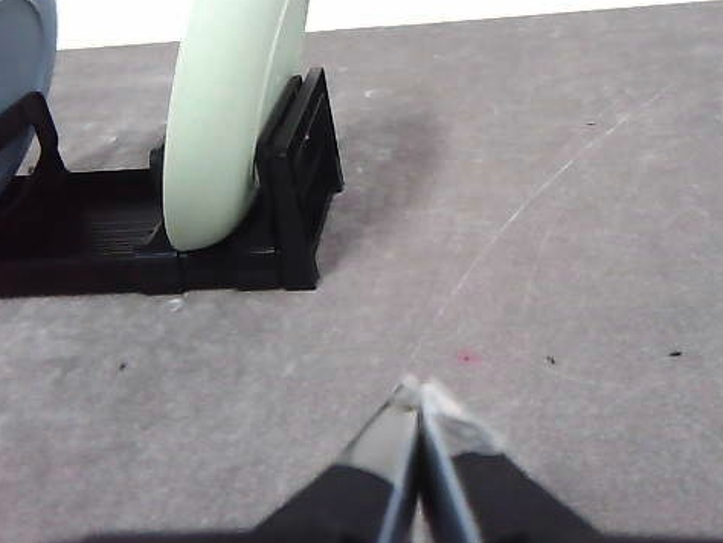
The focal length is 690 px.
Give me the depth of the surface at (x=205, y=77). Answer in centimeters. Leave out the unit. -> 27.2
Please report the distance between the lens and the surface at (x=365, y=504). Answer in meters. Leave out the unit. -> 0.085
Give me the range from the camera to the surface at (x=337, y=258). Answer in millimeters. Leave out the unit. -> 382
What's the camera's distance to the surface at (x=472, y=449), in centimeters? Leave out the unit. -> 10.0
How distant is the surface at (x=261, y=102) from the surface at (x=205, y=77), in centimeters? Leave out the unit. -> 3.8
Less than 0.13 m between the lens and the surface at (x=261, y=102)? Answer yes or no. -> No
